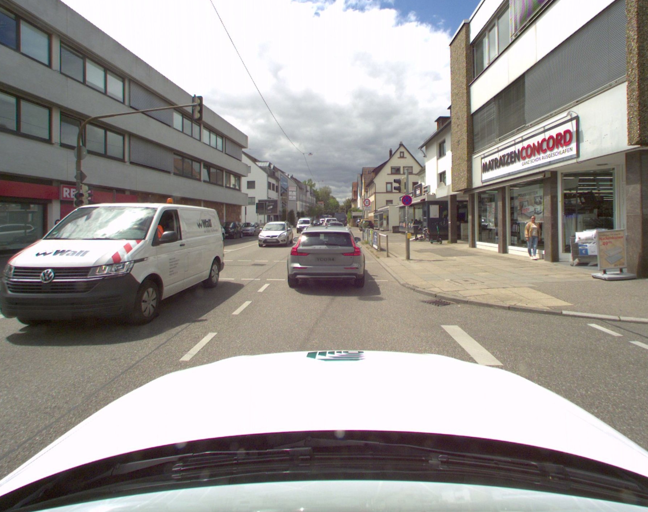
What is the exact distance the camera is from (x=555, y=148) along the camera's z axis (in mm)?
9947

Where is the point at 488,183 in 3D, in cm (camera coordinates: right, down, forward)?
(714, -310, 1476)

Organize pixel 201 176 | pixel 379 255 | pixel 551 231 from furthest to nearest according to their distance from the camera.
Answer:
pixel 201 176 > pixel 379 255 > pixel 551 231

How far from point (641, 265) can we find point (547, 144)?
430 centimetres

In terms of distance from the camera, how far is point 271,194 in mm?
72546

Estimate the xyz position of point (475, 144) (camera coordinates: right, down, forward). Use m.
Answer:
(7.15, -5.20, 15.88)

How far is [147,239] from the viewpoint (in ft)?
19.7

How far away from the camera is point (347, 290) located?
8.09 m

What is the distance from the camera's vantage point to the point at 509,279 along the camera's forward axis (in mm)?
8285

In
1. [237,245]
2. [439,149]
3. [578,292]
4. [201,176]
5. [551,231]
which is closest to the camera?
[578,292]

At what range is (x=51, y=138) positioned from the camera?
668 inches

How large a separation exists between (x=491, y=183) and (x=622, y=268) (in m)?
7.50

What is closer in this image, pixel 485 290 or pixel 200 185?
pixel 485 290

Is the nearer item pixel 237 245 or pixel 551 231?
pixel 551 231

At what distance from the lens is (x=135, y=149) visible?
23.1 metres

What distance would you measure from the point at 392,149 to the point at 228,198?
1424 inches

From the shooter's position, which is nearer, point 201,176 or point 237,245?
point 237,245

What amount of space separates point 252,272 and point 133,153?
1735cm

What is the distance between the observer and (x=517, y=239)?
1510cm

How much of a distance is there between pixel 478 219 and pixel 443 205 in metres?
6.64

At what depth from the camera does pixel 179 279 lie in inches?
256

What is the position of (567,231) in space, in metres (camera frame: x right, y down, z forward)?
(8.44, -0.84, 11.92)

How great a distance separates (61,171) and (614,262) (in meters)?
21.9
